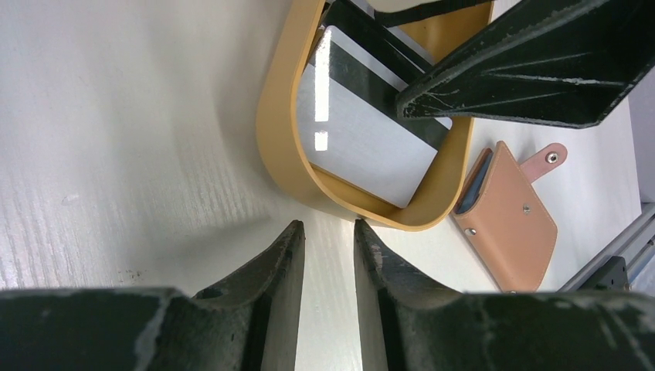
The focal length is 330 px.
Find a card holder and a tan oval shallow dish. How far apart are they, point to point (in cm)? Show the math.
Card holder: at (508, 226), depth ~ 23.8 cm
Tan oval shallow dish: at (439, 32), depth ~ 19.3 cm
Gap across the image ~ 13.4 cm
Depth gap = 23.8 - 19.3 = 4.5 cm
Total distance = sqrt(gap across the image**2 + depth gap**2) = sqrt(13.4**2 + 4.5**2) = 14.1 cm
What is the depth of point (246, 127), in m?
0.15
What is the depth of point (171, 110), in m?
0.14
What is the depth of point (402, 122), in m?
0.16
